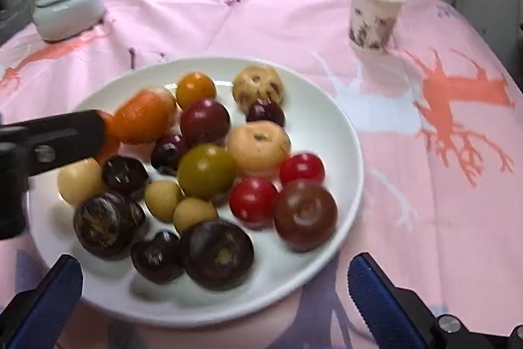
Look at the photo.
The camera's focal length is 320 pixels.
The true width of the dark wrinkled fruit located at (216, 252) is 1.6 inches.
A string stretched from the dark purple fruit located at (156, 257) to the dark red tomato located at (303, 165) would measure 4.4 inches.
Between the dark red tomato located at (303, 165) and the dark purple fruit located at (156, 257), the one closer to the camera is the dark purple fruit.
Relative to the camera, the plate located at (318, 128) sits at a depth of 10.0 inches.
